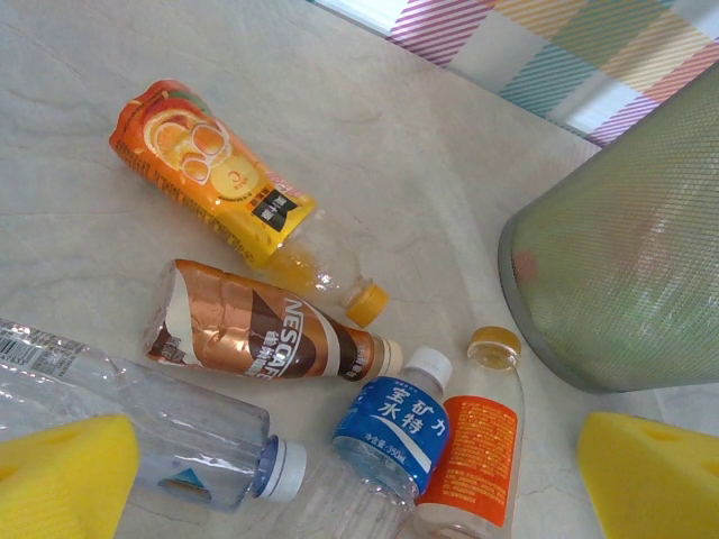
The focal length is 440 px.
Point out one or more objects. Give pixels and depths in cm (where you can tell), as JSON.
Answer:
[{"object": "clear water bottle", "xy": [135, 410]}, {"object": "brown coffee bottle", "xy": [264, 337], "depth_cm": 24.1}]

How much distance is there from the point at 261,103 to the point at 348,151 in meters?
0.087

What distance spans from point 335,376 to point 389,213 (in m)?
0.160

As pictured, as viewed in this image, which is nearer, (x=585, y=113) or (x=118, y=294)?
(x=118, y=294)

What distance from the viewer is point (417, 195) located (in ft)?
1.392

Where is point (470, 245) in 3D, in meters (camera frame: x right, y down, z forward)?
(0.114, -0.025, 0.432)

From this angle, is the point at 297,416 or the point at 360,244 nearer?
the point at 297,416

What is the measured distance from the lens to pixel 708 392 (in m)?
0.525

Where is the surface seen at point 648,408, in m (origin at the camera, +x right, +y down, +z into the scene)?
(0.312, 0.145, 0.461)

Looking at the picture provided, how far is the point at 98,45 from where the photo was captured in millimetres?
329

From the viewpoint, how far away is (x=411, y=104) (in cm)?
47.7

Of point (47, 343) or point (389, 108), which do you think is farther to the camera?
point (389, 108)

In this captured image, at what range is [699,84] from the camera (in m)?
0.301

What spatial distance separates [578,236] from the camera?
36.2 cm

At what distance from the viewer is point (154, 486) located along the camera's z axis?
0.714 feet

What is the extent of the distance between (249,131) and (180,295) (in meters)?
0.191

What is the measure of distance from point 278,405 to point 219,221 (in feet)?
0.407

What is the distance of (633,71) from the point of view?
0.555m
